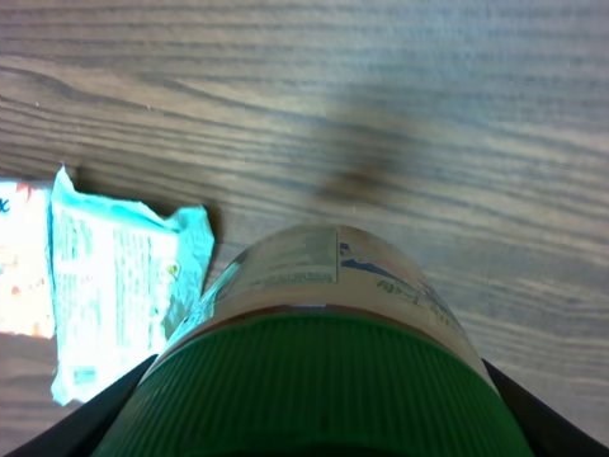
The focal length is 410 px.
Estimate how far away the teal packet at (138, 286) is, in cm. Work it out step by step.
True span ≈ 6.8 cm
Opposite edges: (55, 286), (201, 286)
Span in the image = 201 - 55 = 146 px
Depth = focal length × true span / span in the image = 410 × 6.8 / 146 = 19.1 cm
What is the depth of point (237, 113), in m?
0.189
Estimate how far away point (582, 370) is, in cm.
19.5
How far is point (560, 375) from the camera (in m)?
0.197
